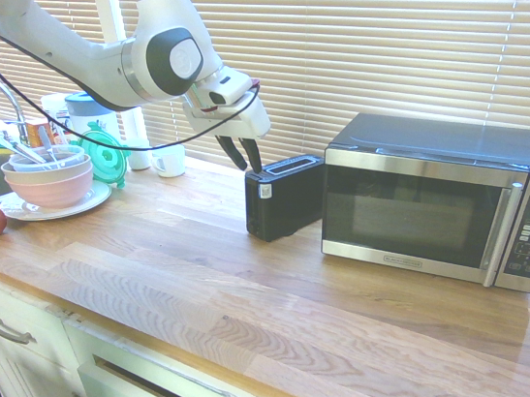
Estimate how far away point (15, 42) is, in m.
0.467
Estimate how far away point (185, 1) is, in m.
0.576
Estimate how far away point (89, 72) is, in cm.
55.8
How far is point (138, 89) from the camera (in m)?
0.558
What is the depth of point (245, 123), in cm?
67.3
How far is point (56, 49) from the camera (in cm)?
50.7
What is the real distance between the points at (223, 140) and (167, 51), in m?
0.256
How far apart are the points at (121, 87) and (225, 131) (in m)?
0.205
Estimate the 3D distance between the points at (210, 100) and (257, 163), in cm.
16.2
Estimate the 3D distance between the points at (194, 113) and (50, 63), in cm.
26.5
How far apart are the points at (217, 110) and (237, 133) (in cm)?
5.3
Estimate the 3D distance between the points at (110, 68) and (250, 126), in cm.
22.5
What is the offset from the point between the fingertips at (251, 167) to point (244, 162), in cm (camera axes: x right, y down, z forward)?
-1.7, -1.3, 1.5
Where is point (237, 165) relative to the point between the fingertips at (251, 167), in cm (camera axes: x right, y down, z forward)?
-2.9, -0.5, 0.3
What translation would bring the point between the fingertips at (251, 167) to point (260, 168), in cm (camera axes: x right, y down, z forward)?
2.2, 0.8, -2.6
